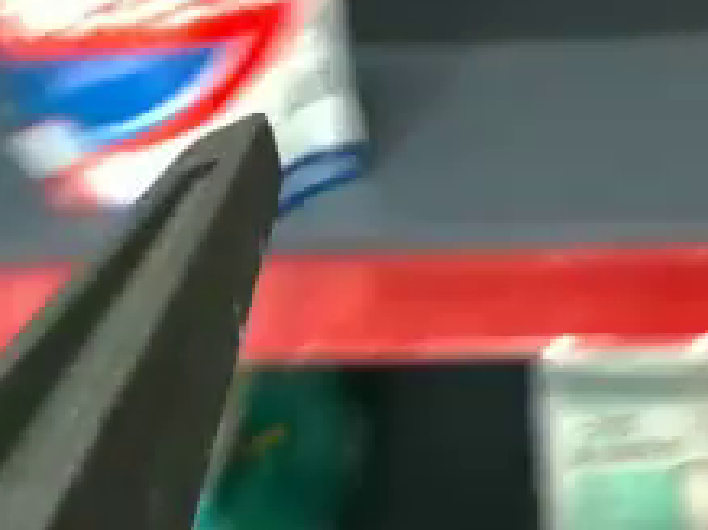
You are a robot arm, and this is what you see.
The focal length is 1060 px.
which is nearer, the spot at pixel (428, 502) or the spot at pixel (525, 156)
Answer in a sentence. It looks like the spot at pixel (525, 156) is nearer.
What is the depth separation between the spot at pixel (699, 389) and the spot at pixel (370, 412), the farther of the two? Tell me briefly. Roughly 18.2 cm farther from the camera.
Tell me how far into the scene the spot at pixel (515, 114) sits, measured from the camera. Tell me briefly. Approximately 43.8 cm.
I want to know how far the spot at pixel (328, 63) is from the camera. Tell me briefly. About 39.7 cm.
How long would a straight line from the spot at pixel (651, 247) to the spot at pixel (370, 412) be? Tell me briefly. About 49.2 cm.
